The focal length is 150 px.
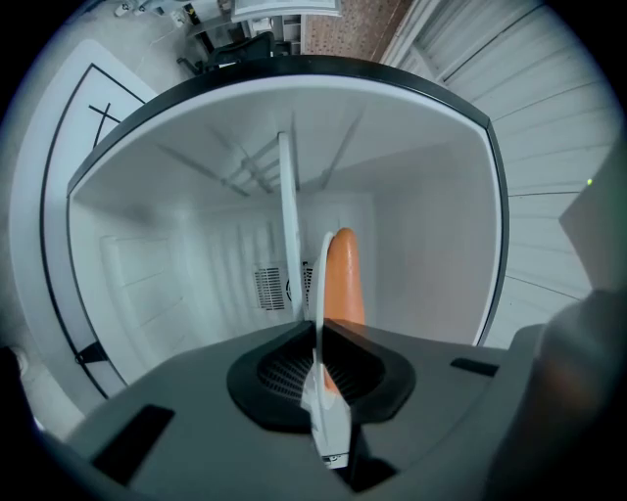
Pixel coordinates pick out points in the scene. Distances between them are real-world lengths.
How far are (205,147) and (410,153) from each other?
0.553ft

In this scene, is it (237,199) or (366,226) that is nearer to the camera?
(237,199)

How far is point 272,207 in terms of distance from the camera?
0.250 m

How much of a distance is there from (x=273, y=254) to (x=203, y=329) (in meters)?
0.241

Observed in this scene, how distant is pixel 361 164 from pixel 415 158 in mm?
54

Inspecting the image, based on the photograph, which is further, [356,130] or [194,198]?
[194,198]

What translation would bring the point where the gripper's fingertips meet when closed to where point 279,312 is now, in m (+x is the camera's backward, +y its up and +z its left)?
(-0.172, -0.076, 0.078)

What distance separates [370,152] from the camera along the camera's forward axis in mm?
112

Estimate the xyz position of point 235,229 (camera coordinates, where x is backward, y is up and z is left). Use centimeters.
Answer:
(-25.2, 3.6, 14.5)

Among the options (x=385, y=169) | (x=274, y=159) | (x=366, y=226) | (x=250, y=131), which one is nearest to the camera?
(x=250, y=131)

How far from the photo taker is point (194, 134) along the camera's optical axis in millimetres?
63

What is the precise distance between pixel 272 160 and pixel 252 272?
21.0 cm

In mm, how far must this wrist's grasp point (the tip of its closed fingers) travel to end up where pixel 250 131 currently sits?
142

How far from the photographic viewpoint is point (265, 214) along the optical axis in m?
0.251

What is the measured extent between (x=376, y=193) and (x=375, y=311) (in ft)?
0.776

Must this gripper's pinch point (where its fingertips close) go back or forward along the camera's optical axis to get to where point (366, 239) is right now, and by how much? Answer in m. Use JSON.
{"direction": "forward", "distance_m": 0.156}

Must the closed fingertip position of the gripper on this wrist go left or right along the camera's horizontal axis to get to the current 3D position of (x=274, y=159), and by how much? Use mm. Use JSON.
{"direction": "left", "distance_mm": 43}

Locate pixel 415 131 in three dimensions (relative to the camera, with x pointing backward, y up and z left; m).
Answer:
(-0.078, 0.086, -0.074)

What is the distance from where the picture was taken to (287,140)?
85mm

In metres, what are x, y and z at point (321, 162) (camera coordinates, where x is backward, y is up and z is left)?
(-0.133, 0.085, -0.008)

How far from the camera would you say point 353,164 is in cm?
13.9

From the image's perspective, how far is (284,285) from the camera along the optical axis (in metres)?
0.274

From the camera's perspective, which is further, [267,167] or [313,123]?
[267,167]

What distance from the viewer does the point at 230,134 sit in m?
0.074

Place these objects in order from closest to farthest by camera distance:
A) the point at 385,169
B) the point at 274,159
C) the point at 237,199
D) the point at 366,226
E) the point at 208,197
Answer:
the point at 274,159, the point at 385,169, the point at 208,197, the point at 237,199, the point at 366,226

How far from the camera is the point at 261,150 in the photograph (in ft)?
0.324

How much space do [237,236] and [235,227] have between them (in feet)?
0.055
